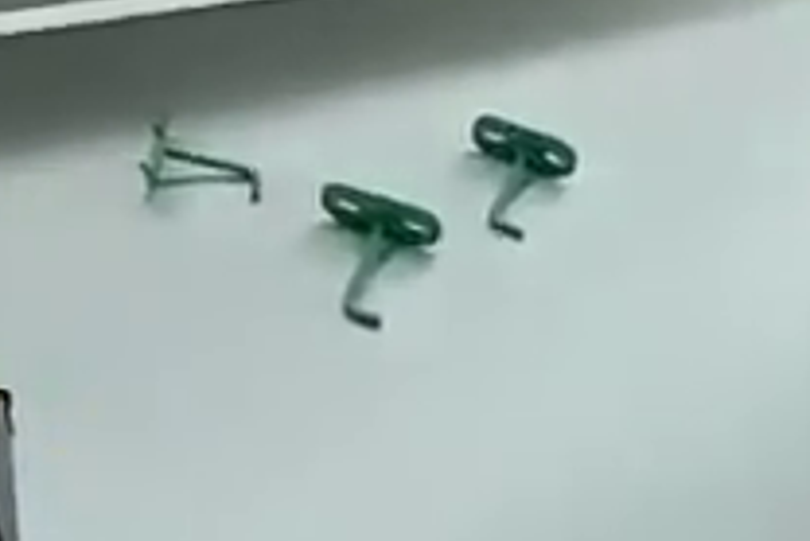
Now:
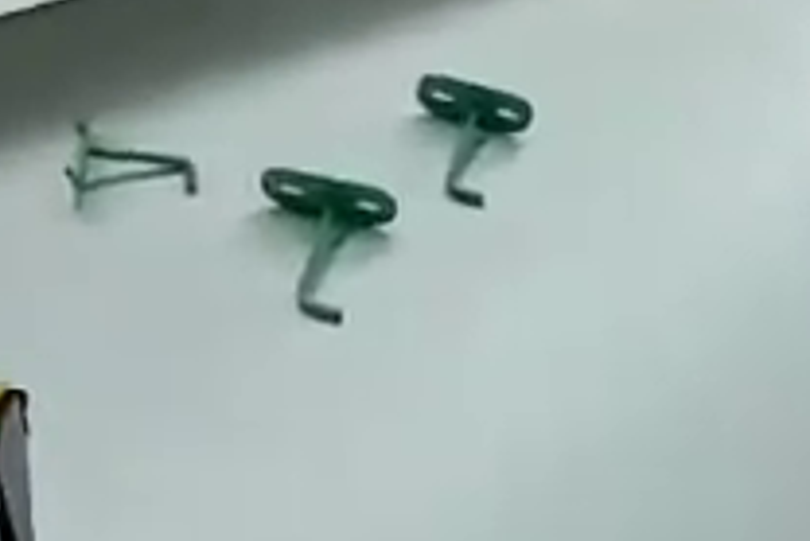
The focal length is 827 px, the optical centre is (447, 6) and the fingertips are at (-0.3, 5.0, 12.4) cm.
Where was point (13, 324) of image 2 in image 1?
[74, 300]
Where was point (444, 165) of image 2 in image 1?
[490, 200]
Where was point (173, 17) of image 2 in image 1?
[253, 40]
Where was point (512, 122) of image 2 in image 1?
[557, 167]
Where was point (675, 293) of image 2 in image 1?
[696, 336]
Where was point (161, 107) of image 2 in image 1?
[235, 119]
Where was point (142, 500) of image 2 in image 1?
[172, 471]
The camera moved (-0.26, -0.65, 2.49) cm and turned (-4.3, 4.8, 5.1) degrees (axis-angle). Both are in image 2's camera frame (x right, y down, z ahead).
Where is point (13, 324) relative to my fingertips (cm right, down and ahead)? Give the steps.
Match in image 1: (74, 300)
Lens distortion: too large to triangulate
Estimated depth ~ 20.9 cm
Right of the camera ~ -13.0 cm
Down from the camera ~ 9.5 cm
From the fingertips = (right, down, depth) - fingertips = (-13.0, 9.5, 20.9) - (-0.3, 5.0, 12.4) = (-12.7, 4.5, 8.5) cm
Between the fingers? no
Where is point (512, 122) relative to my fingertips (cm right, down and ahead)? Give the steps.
Match in image 1: (557, 167)
Lens distortion: too large to triangulate
Estimated depth ~ 31.1 cm
Right of the camera = (x - centre x) * depth / focal length = (512 - 447) * 31.1 / 827 = 2.4 cm
Down from the camera = (y - centre y) * depth / focal length = (122 - 6) * 31.1 / 827 = 4.4 cm
From the fingertips = (right, down, depth) - fingertips = (2.4, 4.4, 31.1) - (-0.3, 5.0, 12.4) = (2.7, -0.6, 18.7) cm
Between the fingers? no
